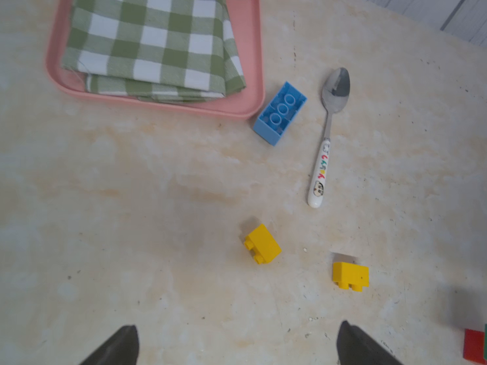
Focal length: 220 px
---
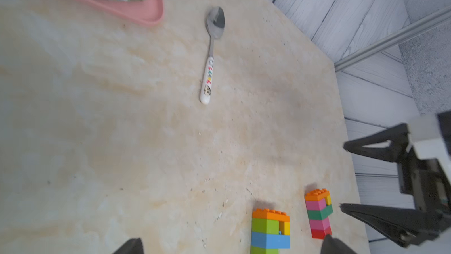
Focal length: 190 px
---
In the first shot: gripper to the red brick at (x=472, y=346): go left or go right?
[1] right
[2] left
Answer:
1
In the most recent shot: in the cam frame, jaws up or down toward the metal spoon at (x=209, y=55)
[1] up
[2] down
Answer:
1
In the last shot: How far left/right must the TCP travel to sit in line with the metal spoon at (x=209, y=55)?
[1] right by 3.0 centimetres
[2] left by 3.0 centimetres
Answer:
2
